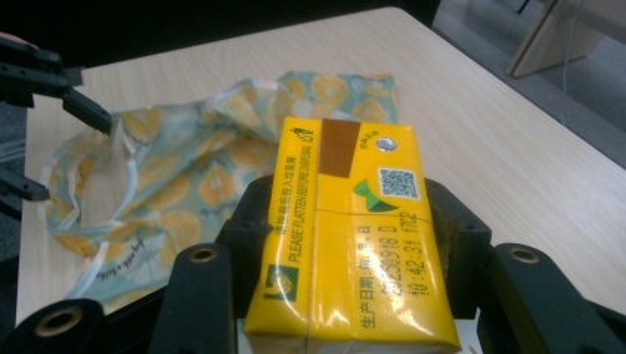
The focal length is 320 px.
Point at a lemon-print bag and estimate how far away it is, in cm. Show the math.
Position in the image: (198, 143)
Edge pixels: (64, 245), (333, 75)
Size in pixels = √((333 − 64)² + (245 − 75)²) = 318 px
Real size ≈ 34.1 cm
Depth = focal length × real size / size in pixels = 320 × 34.1 / 318 = 34.3 cm
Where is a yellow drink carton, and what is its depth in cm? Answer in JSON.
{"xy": [350, 298], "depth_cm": 6.7}
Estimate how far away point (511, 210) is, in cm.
33.5
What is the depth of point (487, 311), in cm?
6.8
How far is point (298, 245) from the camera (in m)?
0.075
